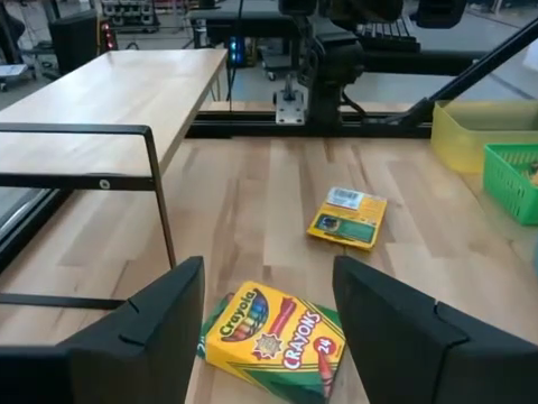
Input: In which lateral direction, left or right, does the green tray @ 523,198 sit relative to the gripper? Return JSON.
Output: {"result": "right"}
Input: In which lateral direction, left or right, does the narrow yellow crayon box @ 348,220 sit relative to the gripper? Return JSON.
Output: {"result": "right"}
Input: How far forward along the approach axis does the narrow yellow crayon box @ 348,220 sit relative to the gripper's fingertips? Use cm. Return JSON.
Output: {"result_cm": 28.7}
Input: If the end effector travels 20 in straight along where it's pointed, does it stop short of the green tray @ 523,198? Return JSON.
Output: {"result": false}
